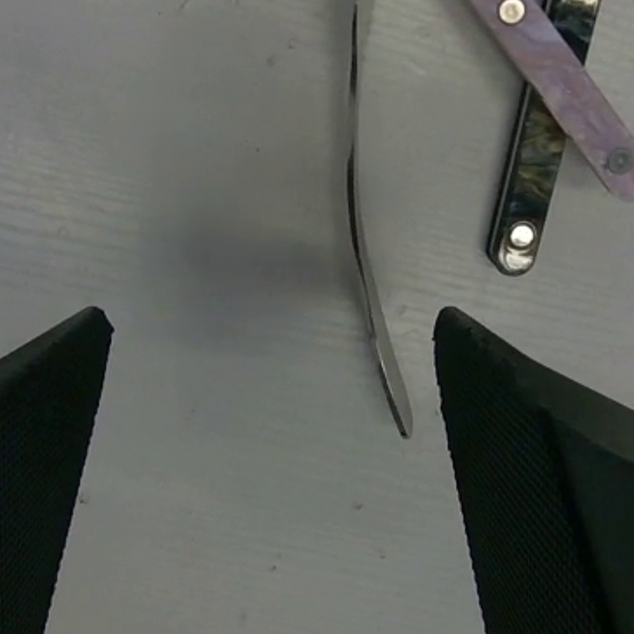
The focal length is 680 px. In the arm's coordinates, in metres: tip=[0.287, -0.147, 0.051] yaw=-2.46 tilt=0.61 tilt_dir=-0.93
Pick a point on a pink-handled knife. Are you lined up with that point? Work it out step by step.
Pink-handled knife: at (573, 112)
Where the gripper would land if lowered vertically: (264, 296)
Offset right in the picture ≈ 0.075 m
Offset up in the picture ≈ 0.053 m
Picture right, in the arm's axes = (cos(yaw), sin(yaw)) = (cos(-2.46), sin(-2.46)) = (-0.777, -0.630)
Picture up, in the arm's axes = (-sin(yaw), cos(yaw)) = (0.630, -0.777)
Move = offset right · picture right + offset up · picture up = 0.075 · (-0.777, -0.630) + 0.053 · (0.630, -0.777) = (-0.025, -0.088) m
Goal = tip + move = (0.287, -0.147) + (-0.025, -0.088) = (0.262, -0.235) m
Length of the move = √((-0.025)² + (-0.088)²) = 0.091 m
Lined up (within 0.02 m)? 0.091 ≥ 0.02, so no
